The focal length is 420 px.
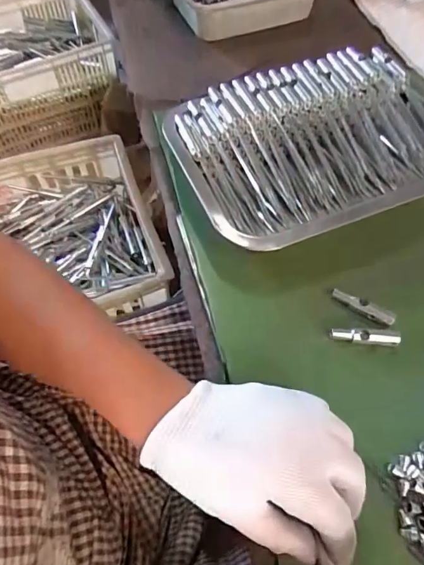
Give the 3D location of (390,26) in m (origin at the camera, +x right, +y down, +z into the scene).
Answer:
(0.227, -0.324, 0.547)

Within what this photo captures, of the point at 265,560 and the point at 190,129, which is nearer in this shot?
the point at 265,560

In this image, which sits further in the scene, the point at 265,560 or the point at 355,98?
the point at 355,98

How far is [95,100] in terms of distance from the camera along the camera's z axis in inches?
45.55

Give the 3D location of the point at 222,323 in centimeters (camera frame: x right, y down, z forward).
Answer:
(0.9, 3.5, 35.5)

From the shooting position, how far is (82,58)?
1.093 metres

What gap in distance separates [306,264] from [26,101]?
38.92 inches

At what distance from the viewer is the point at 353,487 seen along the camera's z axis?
0.762 ft

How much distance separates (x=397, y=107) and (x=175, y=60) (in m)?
0.374

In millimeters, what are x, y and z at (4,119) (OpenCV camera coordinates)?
(-513, -400, 1075)

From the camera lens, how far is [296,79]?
402 mm

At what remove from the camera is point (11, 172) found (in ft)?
2.658

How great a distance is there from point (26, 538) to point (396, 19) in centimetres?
66.4

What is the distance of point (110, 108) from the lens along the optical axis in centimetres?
115.2

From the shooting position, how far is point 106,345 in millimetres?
308

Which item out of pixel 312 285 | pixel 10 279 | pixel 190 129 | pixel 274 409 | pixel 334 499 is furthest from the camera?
pixel 190 129

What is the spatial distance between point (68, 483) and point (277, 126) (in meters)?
0.357

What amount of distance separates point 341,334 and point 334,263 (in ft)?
0.226

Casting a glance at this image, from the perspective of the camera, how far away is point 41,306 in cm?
30.4

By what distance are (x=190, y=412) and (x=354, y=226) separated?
217mm

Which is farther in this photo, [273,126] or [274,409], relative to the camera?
[273,126]

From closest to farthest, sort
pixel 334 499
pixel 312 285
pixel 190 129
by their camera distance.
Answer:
1. pixel 334 499
2. pixel 312 285
3. pixel 190 129

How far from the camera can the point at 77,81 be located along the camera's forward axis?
111.4 cm
